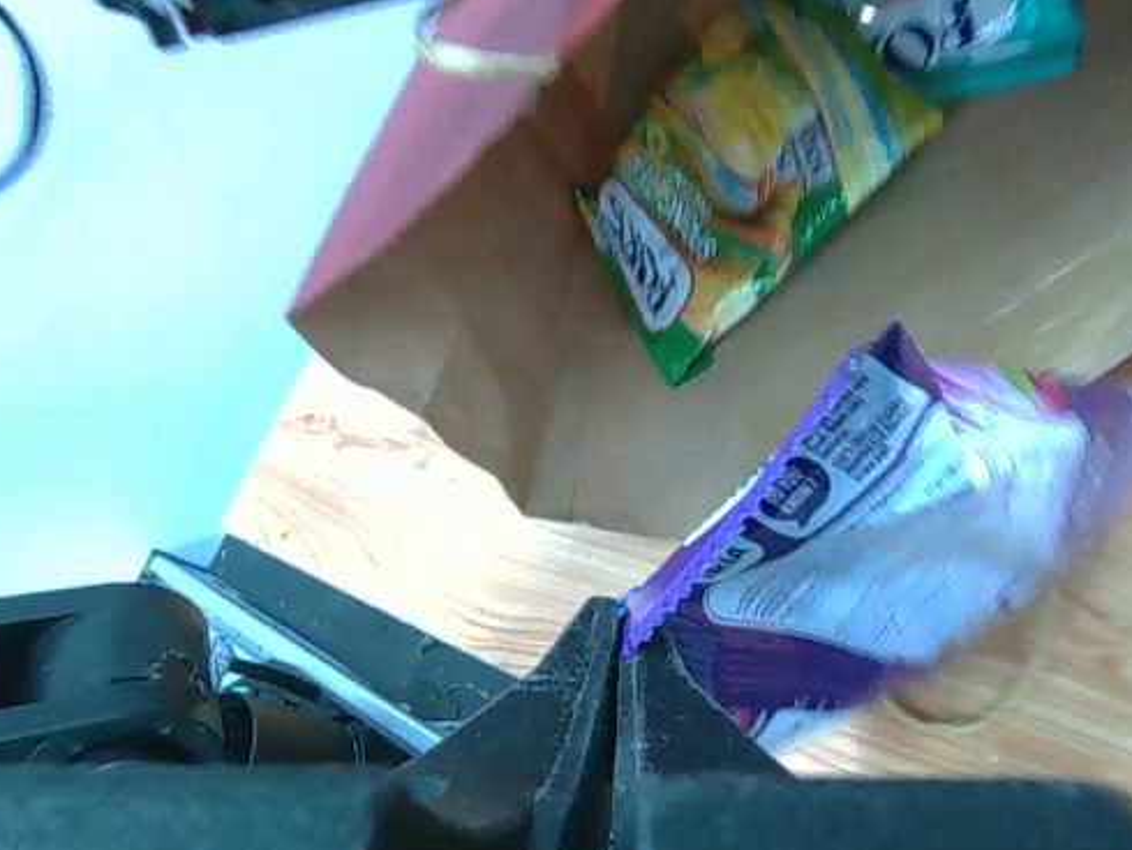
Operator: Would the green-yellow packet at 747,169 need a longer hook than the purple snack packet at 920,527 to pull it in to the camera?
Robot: yes
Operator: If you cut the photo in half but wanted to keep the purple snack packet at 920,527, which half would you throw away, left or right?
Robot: left
